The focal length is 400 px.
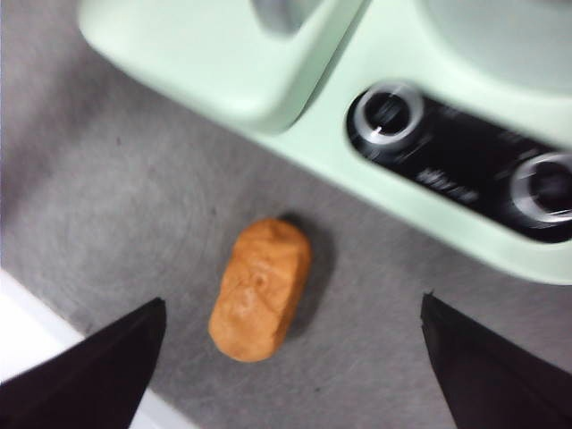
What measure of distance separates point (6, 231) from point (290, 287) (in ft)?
0.94

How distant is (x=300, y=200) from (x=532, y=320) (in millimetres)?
167

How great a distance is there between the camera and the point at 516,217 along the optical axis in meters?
0.20

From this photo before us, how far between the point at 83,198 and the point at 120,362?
0.966ft

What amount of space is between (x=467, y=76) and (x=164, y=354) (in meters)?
0.28

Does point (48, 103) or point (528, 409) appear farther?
point (48, 103)

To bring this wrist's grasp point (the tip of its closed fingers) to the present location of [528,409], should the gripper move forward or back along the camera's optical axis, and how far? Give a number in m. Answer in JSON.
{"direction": "back", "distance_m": 0.049}

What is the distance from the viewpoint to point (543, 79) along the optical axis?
19.8 cm

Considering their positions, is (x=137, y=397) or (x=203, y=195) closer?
(x=137, y=397)

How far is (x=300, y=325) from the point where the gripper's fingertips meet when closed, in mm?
170

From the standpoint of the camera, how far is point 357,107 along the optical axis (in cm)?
21.8

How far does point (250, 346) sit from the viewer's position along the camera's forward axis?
24.5cm

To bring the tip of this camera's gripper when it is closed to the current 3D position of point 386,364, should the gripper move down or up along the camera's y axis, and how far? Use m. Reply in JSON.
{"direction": "down", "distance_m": 0.070}

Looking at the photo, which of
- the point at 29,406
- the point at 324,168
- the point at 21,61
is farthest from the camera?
the point at 21,61

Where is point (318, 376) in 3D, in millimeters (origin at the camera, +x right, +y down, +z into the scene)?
(17, 112, 278)

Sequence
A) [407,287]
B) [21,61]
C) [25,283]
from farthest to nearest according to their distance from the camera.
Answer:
[21,61]
[25,283]
[407,287]

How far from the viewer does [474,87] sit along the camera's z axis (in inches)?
8.78

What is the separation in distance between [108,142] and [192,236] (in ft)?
0.39

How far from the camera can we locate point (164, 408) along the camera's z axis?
0.30 meters

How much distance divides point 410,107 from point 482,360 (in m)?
0.15

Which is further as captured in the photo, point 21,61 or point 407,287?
point 21,61

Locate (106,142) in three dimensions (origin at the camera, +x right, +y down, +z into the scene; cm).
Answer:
(-16.2, -6.1, 35.1)

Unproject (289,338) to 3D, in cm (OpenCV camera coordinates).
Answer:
(-0.3, 8.9, 28.7)

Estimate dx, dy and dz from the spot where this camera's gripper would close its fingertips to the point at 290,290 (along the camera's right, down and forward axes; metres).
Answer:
(-0.003, 0.018, 0.121)

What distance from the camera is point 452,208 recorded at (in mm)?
215

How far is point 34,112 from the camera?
1.241 ft

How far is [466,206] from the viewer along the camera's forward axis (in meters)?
0.21
